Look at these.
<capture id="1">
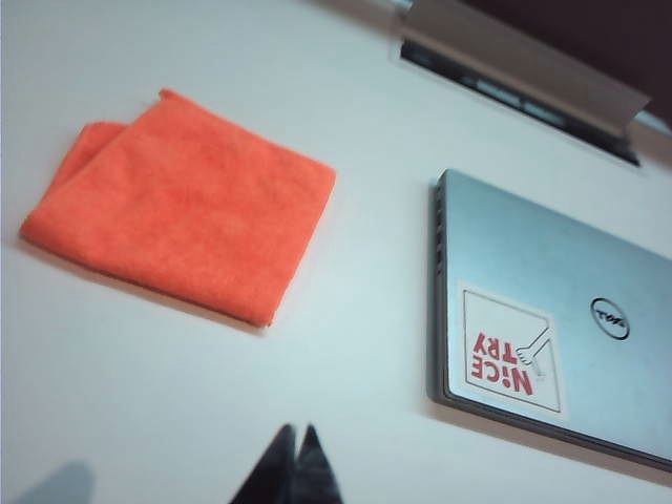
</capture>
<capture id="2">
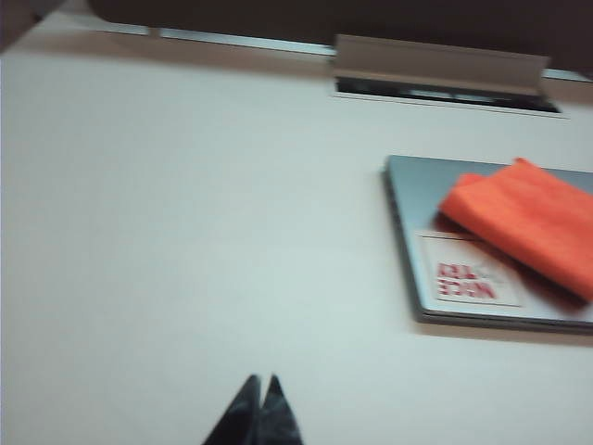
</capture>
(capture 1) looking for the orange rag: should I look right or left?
left

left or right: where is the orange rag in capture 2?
right

